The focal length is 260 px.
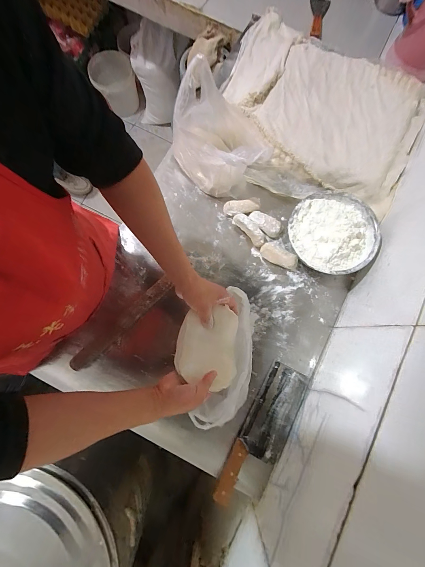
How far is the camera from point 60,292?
34.5 cm

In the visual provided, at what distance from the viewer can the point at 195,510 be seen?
1.120 meters

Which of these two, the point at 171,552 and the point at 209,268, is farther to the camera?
the point at 171,552

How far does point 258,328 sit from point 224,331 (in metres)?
0.132

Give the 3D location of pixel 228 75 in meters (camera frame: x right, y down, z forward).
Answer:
(0.047, -0.614, 0.756)

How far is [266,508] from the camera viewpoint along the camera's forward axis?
0.530 metres

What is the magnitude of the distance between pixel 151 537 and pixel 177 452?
840 millimetres

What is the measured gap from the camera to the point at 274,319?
0.629 metres

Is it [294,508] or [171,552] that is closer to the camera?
[294,508]

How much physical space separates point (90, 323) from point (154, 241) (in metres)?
0.292

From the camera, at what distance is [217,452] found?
563mm

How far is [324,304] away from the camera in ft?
2.082

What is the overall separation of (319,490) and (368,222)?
55.8 cm

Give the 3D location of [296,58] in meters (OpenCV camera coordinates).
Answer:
(0.234, -0.625, 0.713)

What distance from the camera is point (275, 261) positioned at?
0.645 metres

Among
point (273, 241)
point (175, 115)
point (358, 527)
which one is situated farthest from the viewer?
point (273, 241)

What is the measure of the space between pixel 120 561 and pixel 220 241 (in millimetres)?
732

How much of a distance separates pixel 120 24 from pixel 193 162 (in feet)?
4.352

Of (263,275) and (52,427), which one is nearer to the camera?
(52,427)

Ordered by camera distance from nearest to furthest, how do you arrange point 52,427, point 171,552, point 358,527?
point 52,427, point 358,527, point 171,552

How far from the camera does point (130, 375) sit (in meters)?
0.594

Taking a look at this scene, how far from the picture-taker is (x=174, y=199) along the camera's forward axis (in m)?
0.681

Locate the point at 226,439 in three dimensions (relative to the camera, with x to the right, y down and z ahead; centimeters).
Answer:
(3.0, 34.8, 57.2)
